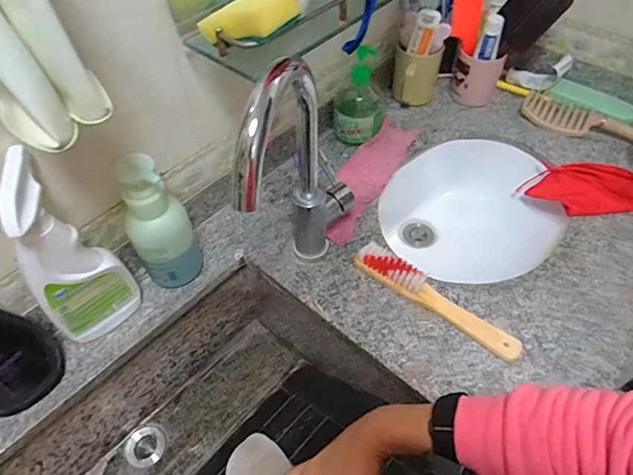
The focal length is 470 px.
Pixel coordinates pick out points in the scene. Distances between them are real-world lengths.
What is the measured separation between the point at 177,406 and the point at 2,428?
0.267 meters

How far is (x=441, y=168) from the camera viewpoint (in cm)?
91.5

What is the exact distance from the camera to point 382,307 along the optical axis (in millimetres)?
628

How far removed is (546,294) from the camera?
0.640 metres

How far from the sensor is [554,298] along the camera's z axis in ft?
2.090

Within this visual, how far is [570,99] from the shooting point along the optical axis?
90.9cm

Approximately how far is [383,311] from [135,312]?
33.5 cm

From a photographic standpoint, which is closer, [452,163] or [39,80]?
[39,80]

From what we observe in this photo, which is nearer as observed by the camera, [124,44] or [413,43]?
[124,44]

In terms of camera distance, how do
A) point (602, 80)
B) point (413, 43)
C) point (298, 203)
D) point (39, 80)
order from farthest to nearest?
point (602, 80) → point (413, 43) → point (298, 203) → point (39, 80)

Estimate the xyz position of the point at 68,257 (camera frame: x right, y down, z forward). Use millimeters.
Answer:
(-261, 21, 491)

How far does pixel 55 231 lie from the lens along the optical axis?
468 mm

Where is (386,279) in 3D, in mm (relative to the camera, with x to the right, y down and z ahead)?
(97, 58, 642)

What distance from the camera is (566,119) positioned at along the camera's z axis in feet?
2.931

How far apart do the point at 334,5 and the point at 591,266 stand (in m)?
0.505

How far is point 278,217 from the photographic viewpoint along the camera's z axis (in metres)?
0.735

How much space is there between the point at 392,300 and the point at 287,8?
1.250 feet

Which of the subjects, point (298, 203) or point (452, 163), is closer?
point (298, 203)

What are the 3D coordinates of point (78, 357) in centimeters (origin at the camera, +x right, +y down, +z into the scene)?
(-30.2, 15.3, 59.0)

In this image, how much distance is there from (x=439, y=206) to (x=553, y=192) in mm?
209

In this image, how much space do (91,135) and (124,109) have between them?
48 millimetres

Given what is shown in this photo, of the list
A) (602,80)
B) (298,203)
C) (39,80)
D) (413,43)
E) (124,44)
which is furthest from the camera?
(602,80)

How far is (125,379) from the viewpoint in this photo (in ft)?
2.109
